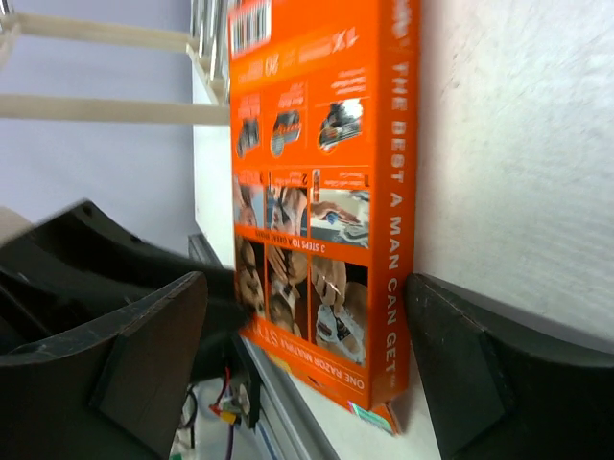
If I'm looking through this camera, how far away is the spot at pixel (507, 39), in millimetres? About 108 mm.
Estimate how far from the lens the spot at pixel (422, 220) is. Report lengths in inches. About 6 in.
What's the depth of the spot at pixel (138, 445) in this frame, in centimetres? About 9 cm.
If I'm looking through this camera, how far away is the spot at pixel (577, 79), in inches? About 4 in.
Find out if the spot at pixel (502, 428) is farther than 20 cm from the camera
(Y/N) N.
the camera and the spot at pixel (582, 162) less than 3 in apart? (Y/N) N.
